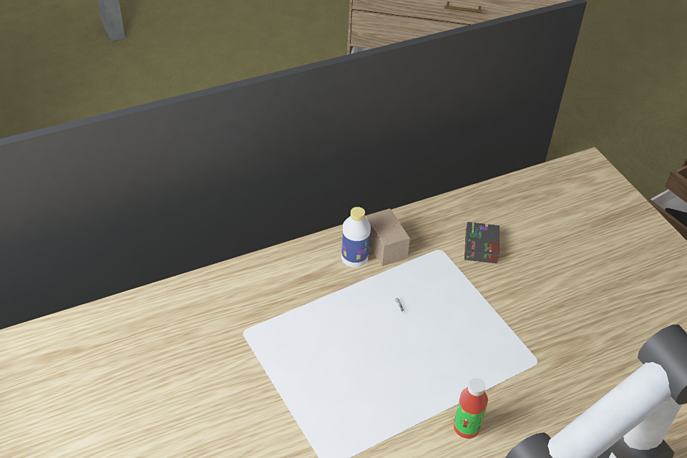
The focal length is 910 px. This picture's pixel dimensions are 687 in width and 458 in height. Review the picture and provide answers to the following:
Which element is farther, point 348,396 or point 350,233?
point 350,233

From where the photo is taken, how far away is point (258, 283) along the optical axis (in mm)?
1968

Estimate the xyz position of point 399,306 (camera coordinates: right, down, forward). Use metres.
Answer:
(0.119, 0.165, 1.927)

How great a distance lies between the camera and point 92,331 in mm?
1860

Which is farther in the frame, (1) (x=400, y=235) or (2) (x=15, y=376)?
(1) (x=400, y=235)

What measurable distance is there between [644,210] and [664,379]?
855 mm

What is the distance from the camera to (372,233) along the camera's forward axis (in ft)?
6.606

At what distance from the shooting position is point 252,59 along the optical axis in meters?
4.083

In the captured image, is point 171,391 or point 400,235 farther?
point 400,235

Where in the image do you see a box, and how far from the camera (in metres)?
(388,237), 1.981 metres

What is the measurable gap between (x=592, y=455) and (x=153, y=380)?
85.0cm

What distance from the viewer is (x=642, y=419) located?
140.6cm

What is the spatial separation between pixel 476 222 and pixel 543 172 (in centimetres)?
28.8

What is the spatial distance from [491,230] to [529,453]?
29.04 inches

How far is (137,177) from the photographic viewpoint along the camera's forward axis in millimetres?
1971

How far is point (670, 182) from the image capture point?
3049mm

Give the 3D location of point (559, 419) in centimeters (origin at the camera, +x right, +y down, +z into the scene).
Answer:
(41.9, 36.9, 175.5)

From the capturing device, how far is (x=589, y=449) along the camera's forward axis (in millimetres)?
1397
